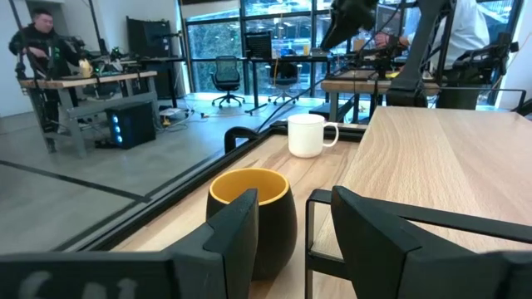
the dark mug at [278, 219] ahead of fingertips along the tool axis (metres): 0.139
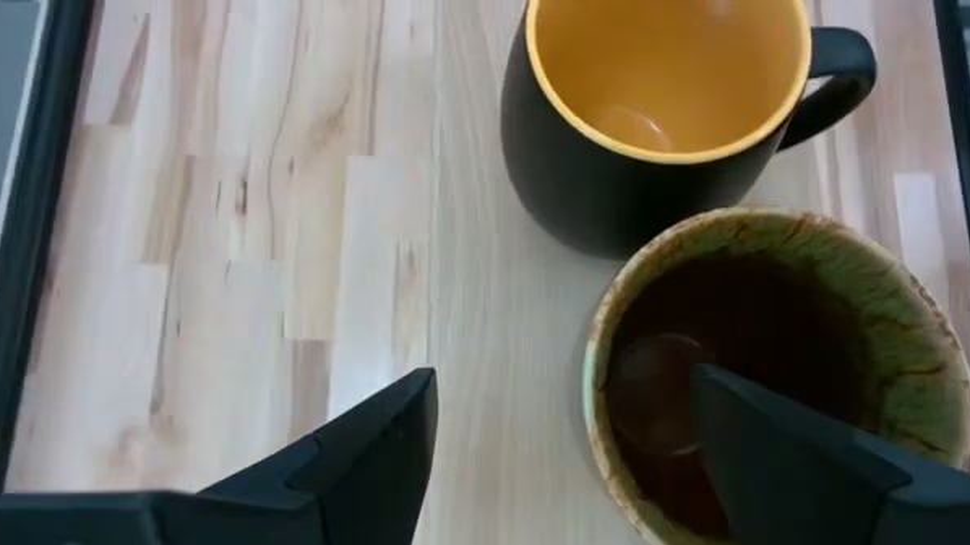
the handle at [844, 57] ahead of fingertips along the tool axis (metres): 0.107
